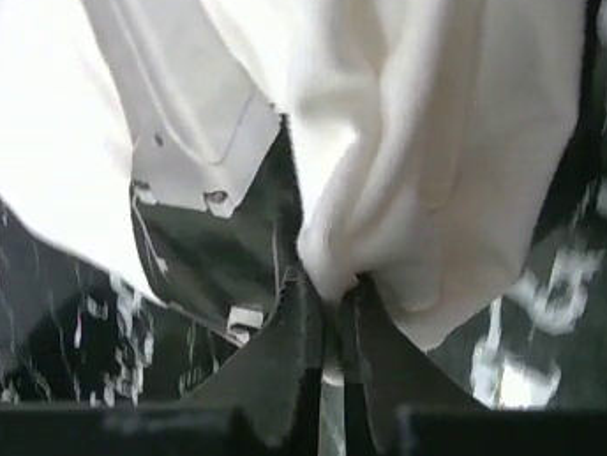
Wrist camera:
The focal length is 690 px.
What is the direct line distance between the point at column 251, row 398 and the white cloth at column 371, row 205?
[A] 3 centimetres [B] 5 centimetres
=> B
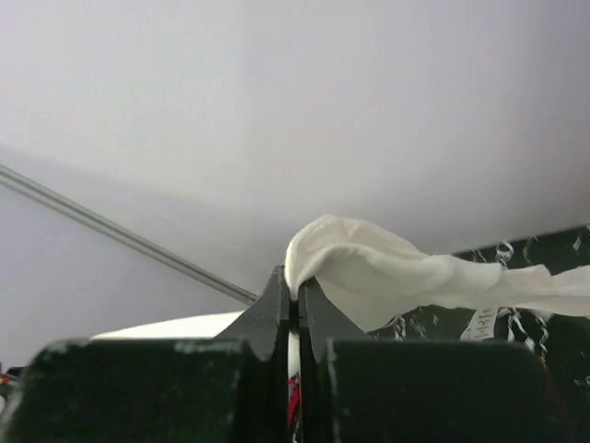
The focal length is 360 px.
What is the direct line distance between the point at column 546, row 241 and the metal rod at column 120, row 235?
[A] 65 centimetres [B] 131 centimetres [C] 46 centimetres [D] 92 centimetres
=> D
